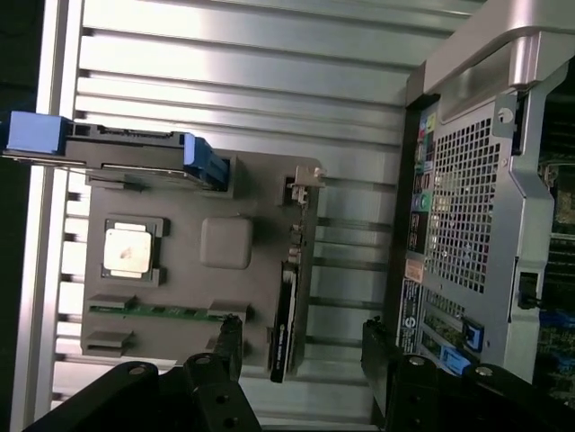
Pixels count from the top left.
<question>In terms of distance from the camera, does the surface at column 539, row 355 exceed the gpu at column 289, row 310?</question>
<answer>Yes</answer>
<question>How far into the scene is the surface at column 81, row 341, counting from the camera?</question>
<answer>Roughly 0.340 m</answer>
<question>Guess how far the surface at column 215, row 31 is from the lens.</question>
<answer>Roughly 0.343 m</answer>
<question>Which is farther from the spot the photo was taken from, the surface at column 381, row 345 or the surface at column 254, row 112?</question>
<answer>The surface at column 254, row 112</answer>
<question>Under 0.6 m from the camera, the surface at column 338, row 404?</question>
<answer>Yes</answer>
